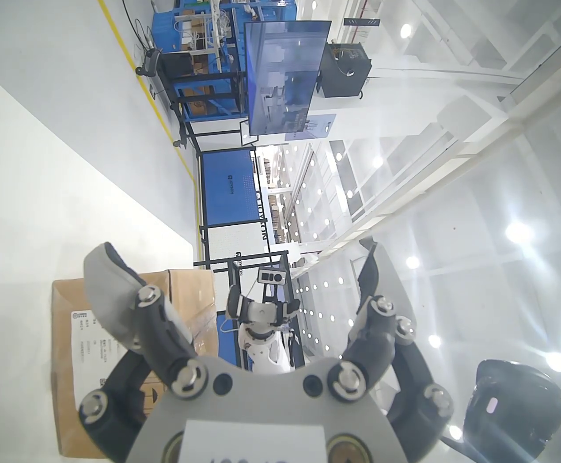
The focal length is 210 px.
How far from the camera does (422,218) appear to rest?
15.353 ft

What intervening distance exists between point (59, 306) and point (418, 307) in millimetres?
5476

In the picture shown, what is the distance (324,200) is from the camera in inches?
241.44

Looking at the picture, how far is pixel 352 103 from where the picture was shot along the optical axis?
3.44 metres

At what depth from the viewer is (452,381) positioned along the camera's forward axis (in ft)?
12.99

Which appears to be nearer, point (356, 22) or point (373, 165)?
point (356, 22)

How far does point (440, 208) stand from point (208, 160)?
479.2 cm

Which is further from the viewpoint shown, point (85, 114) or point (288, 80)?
point (288, 80)

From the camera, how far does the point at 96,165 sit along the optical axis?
1.22 m

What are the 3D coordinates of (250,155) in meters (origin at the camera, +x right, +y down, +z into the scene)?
(-0.542, -1.383, 3.837)

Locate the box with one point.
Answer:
(193, 291)

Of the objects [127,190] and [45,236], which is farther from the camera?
[127,190]

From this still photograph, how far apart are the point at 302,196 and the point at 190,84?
417.7 cm

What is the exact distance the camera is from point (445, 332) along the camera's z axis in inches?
165.61

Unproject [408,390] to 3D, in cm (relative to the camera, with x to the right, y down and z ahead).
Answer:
(4.4, 5.4, 6.9)

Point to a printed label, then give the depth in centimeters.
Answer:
[85, 331], 25.4 centimeters

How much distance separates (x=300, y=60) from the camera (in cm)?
217.5

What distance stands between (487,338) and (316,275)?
3.87 m

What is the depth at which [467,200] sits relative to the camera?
421.6 cm
